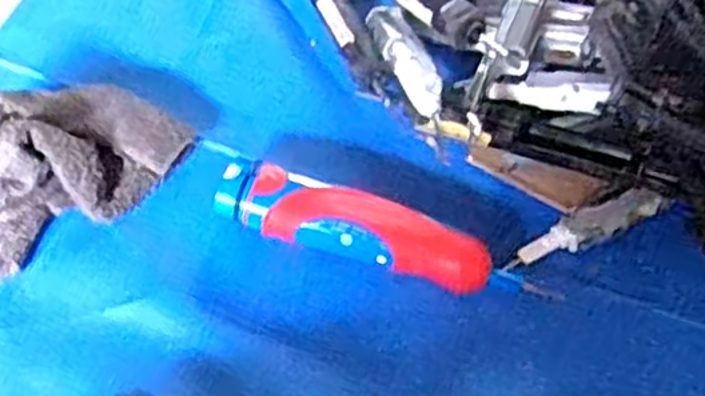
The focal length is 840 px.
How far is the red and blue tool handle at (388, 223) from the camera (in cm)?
39.0
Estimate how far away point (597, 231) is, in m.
0.39
